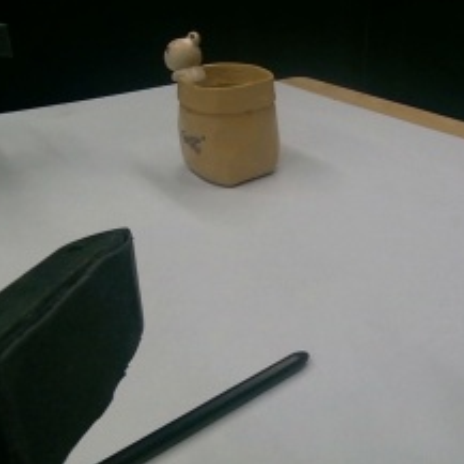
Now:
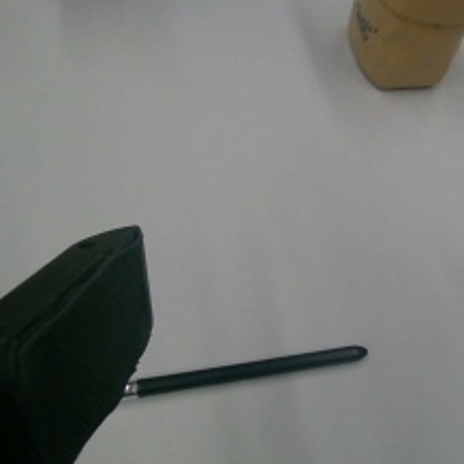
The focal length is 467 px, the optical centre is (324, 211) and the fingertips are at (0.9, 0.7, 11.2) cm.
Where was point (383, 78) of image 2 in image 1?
[227, 175]
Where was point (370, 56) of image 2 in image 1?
[209, 163]
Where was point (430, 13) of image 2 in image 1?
[238, 103]
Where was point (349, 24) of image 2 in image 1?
[182, 155]
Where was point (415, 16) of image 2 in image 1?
[227, 109]
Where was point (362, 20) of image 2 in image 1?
[189, 139]
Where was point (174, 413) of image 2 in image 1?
out of view
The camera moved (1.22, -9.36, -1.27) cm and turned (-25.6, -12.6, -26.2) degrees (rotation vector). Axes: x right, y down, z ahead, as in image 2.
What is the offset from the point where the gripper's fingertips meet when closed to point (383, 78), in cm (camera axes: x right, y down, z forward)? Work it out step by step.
Same point in image 1: (227, 175)
Lens distortion: small
Corrected for the turn = (227, 175) rotated by (25.6, 12.6, 26.2) degrees = (404, -72)
Shift in y = -72 - 78 = -150 px
Pixels from centre = -72 - 211 = -283 px
Depth = (focal length * move down - pixels from centre * move ahead) / shift = (467 * (-9.36) - (-283) * (-1.27)) / (-150) = (-4371.12 - 359.41) / (-150) = -4730.53 / (-150) = 31.5 cm
Right of the camera = (x - centre x) * depth / focal length = (383 - 324) * 31.5 / 467 = 4.0 cm
Down from the camera = (y - centre y) * depth / focal length = (78 - 211) * 31.5 / 467 = -9.0 cm
From the fingertips = (right, down, depth) - fingertips = (4.0, -9.0, 31.5) - (0.9, 0.7, 11.2) = (3.1, -9.7, 20.3) cm
Would the fingertips close on that exact spot? no
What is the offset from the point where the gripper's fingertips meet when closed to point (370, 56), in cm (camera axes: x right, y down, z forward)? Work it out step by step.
Same point in image 1: (209, 163)
Lens distortion: small
Corrected for the turn = (209, 163) rotated by (25.6, 12.6, 26.2) degrees = (392, -95)
Shift in y = -95 - 56 = -151 px
Pixels from centre = -95 - 211 = -306 px
Depth = (focal length * move down - pixels from centre * move ahead) / shift = (467 * (-9.36) - (-306) * (-1.27)) / (-151) = (-4371.12 - 388.62) / (-151) = -4759.74 / (-151) = 31.5 cm
Right of the camera = (x - centre x) * depth / focal length = (370 - 324) * 31.5 / 467 = 3.1 cm
Down from the camera = (y - centre y) * depth / focal length = (56 - 211) * 31.5 / 467 = -10.5 cm
From the fingertips = (right, down, depth) - fingertips = (3.1, -10.5, 31.5) - (0.9, 0.7, 11.2) = (2.2, -11.2, 20.3) cm
Would the fingertips close on that exact spot? no
